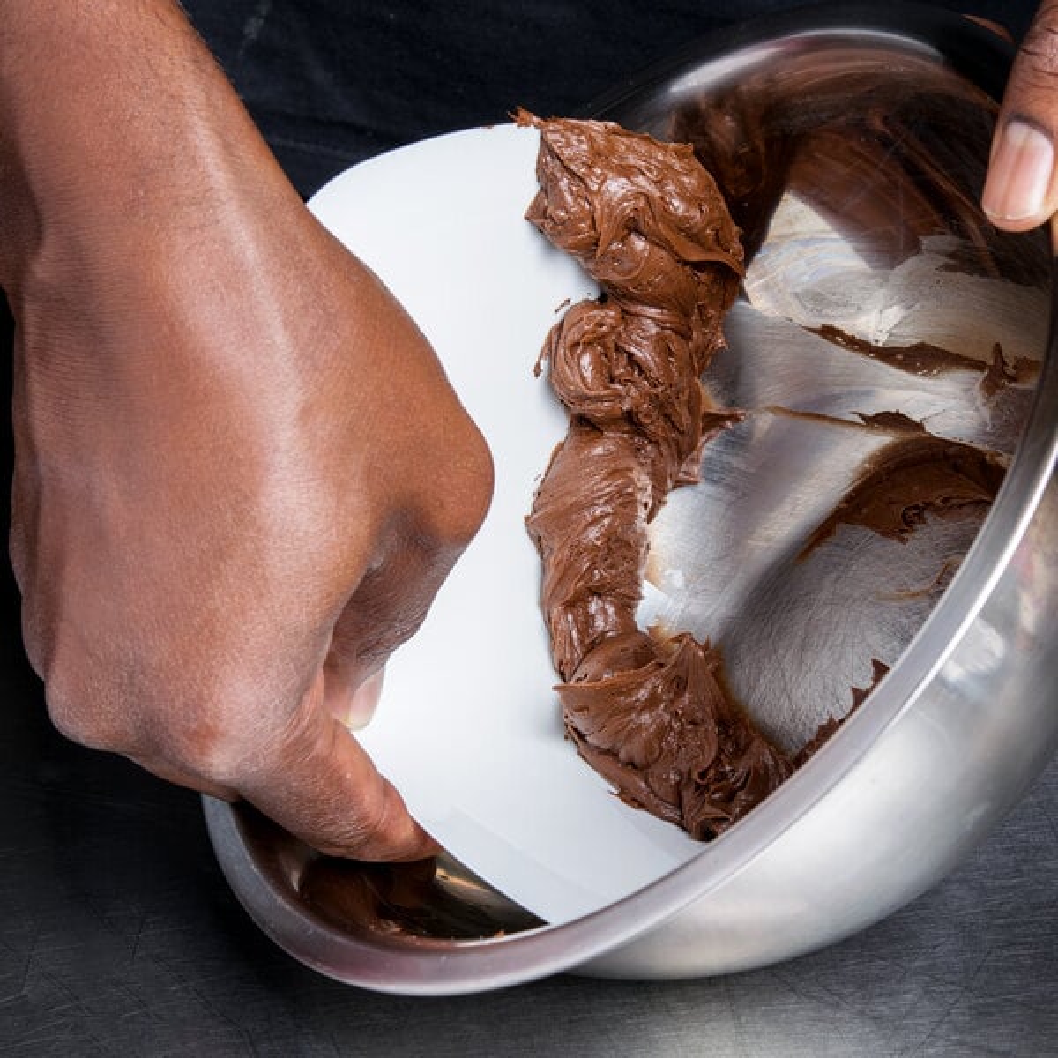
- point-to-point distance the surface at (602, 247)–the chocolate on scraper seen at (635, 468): 0.04 m
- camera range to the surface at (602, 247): 0.41 m
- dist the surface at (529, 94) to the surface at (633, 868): 0.22 m
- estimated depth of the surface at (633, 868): 0.37 m
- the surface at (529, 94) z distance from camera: 0.52 m
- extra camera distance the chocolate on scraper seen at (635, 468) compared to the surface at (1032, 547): 0.13 m
